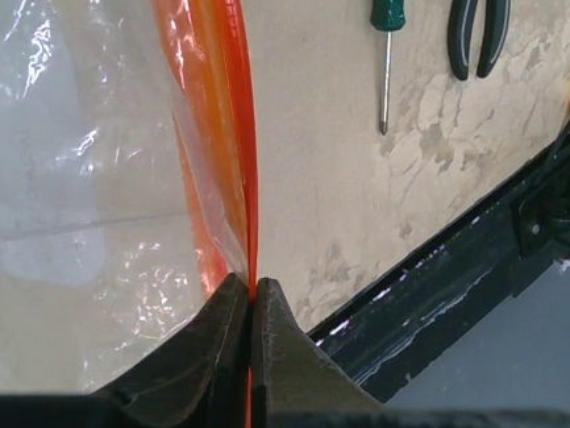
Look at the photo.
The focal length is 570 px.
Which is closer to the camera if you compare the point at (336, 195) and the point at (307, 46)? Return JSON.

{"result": "point at (307, 46)"}

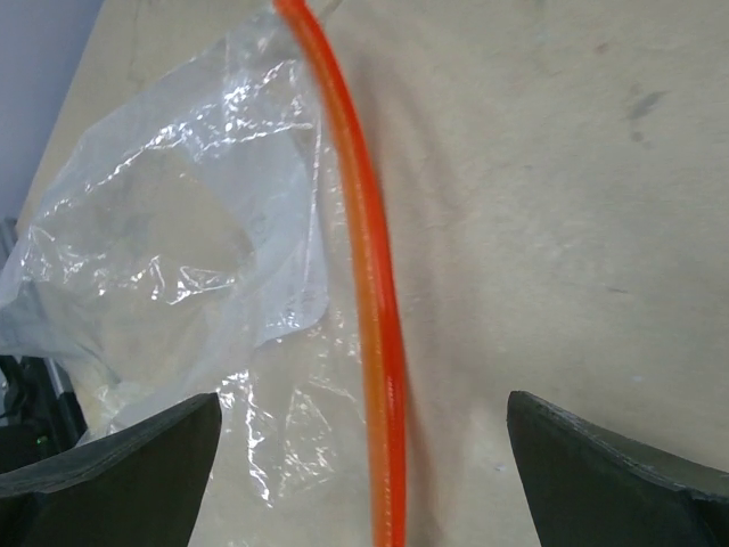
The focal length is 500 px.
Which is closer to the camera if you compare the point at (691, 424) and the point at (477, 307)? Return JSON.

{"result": "point at (691, 424)"}

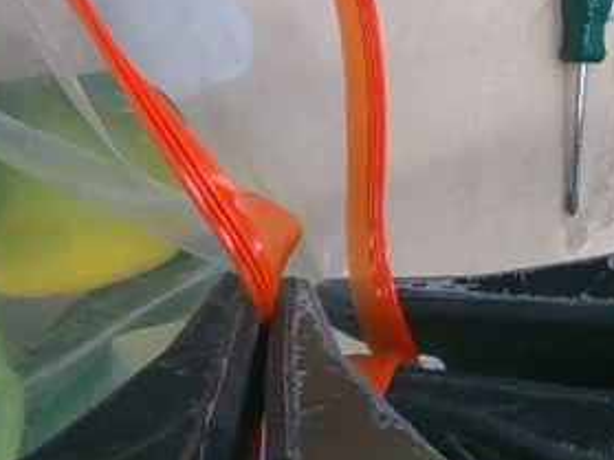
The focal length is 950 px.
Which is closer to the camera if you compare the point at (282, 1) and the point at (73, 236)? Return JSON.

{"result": "point at (73, 236)"}

